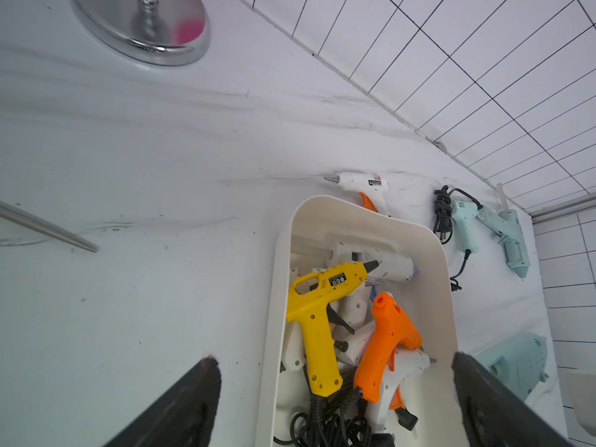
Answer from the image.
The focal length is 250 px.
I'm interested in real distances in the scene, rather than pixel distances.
The spot at pixel (82, 162) and the spot at pixel (366, 393) are 362 millimetres apart.
The spot at pixel (102, 405) and the spot at pixel (368, 251) sit about 305 millimetres from each other.
The distance from the spot at pixel (177, 129) to the spot at pixel (418, 200) is 434 millimetres.
In this image, the depth of the spot at pixel (418, 200) is roughly 491 millimetres.
